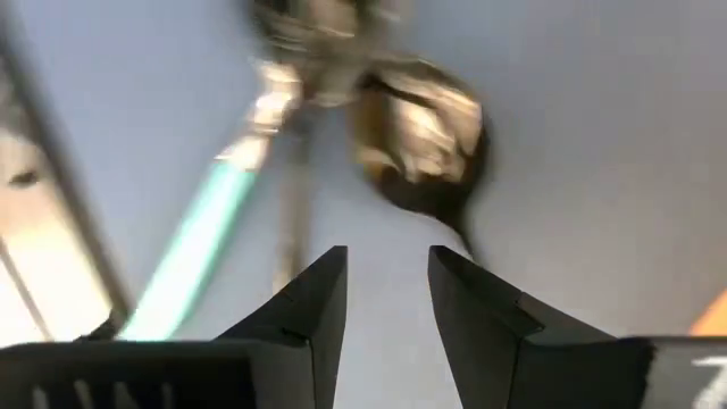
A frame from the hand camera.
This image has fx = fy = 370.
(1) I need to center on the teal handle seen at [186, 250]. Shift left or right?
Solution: left
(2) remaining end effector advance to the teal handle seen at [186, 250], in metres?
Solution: About 0.033 m along the axis.
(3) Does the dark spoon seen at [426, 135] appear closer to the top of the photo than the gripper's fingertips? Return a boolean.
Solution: True.
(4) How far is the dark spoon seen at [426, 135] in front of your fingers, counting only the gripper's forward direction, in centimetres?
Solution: 1.6 cm along the approach axis.
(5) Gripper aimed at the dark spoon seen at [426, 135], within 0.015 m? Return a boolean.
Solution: False
